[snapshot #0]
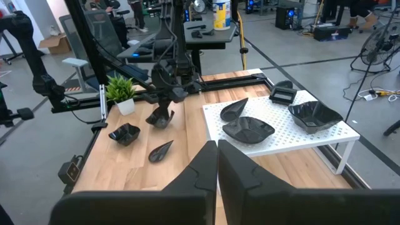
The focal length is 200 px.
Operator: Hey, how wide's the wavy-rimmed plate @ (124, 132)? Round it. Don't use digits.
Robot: eight centimetres
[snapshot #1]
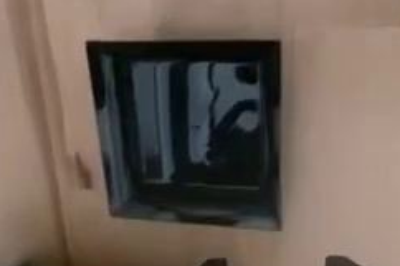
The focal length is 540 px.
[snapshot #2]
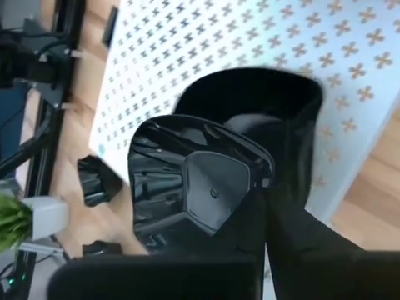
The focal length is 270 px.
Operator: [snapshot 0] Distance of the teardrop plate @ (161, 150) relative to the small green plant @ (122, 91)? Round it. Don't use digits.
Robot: thirty-one centimetres
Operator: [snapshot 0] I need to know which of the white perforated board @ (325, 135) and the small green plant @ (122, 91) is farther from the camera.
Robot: the small green plant
